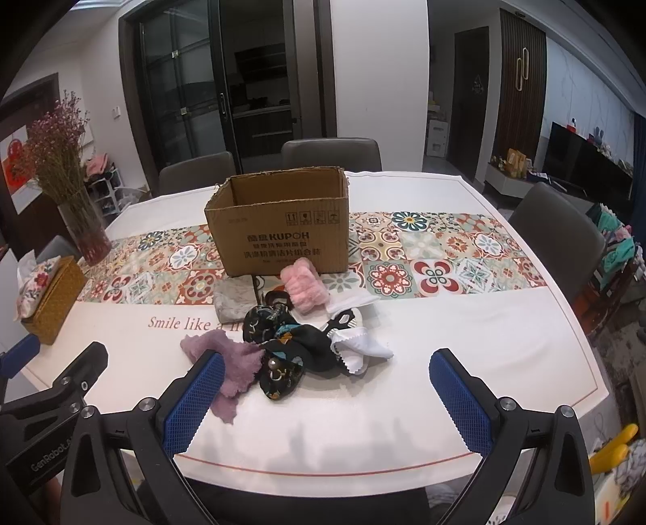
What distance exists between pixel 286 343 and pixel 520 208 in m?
0.847

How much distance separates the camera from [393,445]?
244 millimetres

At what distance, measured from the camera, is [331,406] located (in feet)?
0.947

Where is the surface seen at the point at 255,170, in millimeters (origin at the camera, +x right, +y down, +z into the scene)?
(-936, -1413, 2958)

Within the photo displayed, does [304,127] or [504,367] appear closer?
[504,367]

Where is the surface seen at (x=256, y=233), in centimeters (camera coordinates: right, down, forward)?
(-11.4, -7.4, 39.2)

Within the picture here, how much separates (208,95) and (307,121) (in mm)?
772

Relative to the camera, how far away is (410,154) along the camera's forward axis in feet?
4.932

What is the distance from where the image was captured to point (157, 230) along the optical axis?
2.138ft

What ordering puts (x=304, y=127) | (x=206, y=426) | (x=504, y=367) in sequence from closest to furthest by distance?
1. (x=206, y=426)
2. (x=504, y=367)
3. (x=304, y=127)

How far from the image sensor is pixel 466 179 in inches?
106.46

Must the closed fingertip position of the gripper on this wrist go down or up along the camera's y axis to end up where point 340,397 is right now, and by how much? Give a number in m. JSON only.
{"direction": "down", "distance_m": 0.118}

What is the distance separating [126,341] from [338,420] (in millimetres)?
419

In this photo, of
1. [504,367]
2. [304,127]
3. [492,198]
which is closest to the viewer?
[504,367]

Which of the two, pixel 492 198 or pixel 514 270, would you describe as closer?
pixel 514 270

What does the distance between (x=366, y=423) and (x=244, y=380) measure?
0.169m

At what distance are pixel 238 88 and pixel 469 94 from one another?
338.1 centimetres

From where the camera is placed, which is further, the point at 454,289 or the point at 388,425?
the point at 454,289

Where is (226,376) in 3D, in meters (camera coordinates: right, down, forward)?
(-0.138, 0.136, 0.305)

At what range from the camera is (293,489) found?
21.0 cm

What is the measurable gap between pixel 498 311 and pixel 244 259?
1.554 ft

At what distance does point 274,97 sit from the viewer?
3001 mm

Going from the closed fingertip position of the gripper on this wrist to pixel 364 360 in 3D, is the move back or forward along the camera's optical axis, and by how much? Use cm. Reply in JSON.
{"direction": "forward", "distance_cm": 16.9}

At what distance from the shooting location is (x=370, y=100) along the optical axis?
1253 millimetres

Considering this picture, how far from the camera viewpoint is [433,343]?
34.5cm

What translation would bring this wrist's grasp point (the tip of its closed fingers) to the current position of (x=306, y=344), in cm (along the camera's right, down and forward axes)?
(-2.7, 4.7, 17.8)

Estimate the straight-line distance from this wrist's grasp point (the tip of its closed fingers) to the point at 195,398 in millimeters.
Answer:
73
